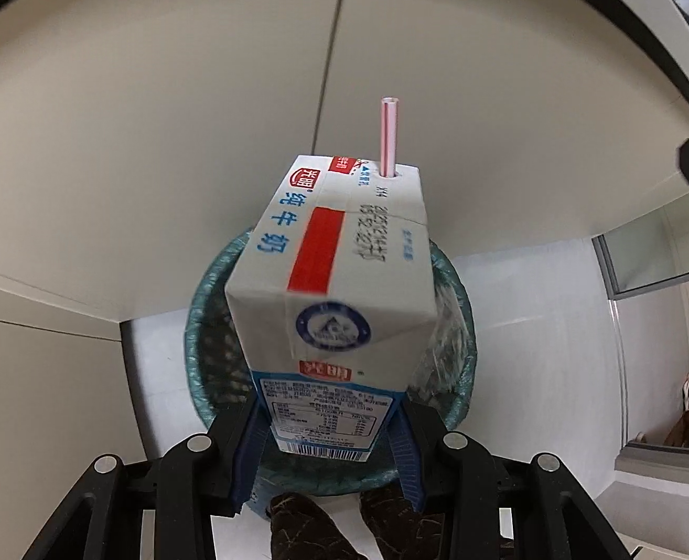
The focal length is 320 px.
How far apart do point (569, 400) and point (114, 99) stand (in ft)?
4.139

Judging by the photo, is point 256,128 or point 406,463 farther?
point 256,128

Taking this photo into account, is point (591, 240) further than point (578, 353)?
Yes

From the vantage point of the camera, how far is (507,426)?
79.8 centimetres

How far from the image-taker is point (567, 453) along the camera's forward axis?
0.819m

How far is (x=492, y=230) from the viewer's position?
1.723ft

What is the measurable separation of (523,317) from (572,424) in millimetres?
471

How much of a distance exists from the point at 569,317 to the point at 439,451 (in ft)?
3.701

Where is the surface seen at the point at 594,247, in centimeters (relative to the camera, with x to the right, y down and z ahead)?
(102.0, -15.5, 102.2)

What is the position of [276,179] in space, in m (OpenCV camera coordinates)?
(-0.054, -0.081, 0.246)

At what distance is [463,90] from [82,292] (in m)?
0.483

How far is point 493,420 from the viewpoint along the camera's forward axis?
2.600 ft

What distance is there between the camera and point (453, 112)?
0.200 m

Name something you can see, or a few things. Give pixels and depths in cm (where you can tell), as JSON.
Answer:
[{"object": "bin", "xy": [203, 339]}, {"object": "milk carton", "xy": [329, 297], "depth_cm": 5.5}]

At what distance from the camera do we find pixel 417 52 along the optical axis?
0.463ft

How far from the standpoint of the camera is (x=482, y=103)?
0.192 metres

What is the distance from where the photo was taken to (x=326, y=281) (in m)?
0.058
